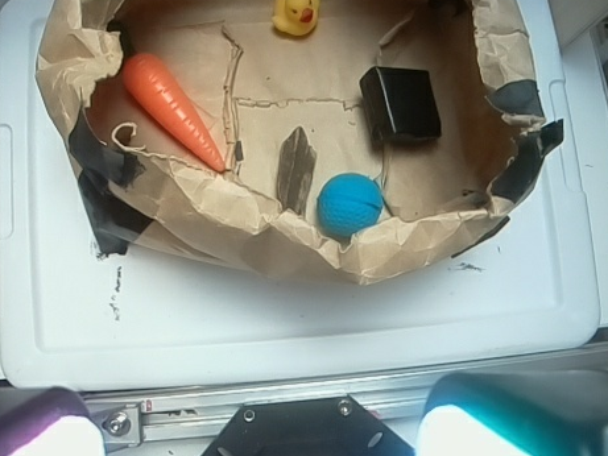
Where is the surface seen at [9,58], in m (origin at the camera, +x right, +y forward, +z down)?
(-0.216, 0.297, -0.128)

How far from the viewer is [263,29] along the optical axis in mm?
316

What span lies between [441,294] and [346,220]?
0.086 metres

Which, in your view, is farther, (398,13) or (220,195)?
(398,13)

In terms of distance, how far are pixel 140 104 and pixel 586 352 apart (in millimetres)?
355

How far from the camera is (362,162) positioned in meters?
0.310

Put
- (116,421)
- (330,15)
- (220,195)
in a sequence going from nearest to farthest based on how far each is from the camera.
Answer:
(220,195) < (116,421) < (330,15)

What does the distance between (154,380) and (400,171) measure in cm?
21.7

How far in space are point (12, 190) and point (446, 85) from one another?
313 millimetres

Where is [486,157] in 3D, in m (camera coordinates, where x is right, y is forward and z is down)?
(0.121, 0.304, -0.047)

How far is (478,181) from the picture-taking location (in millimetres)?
307

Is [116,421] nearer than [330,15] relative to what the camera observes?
Yes

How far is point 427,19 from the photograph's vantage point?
1.065ft

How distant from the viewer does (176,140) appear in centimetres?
29.3

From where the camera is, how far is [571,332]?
30.5 cm

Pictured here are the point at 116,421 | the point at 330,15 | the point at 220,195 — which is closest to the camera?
the point at 220,195

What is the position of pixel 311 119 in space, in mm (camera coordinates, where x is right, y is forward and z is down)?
(6, 311, -76)

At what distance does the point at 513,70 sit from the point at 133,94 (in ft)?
0.727

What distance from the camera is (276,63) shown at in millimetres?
314

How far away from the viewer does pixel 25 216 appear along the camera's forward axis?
27.9cm

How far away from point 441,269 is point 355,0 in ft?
0.657

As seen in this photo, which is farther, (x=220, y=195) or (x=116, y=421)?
(x=116, y=421)

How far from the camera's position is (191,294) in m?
0.283
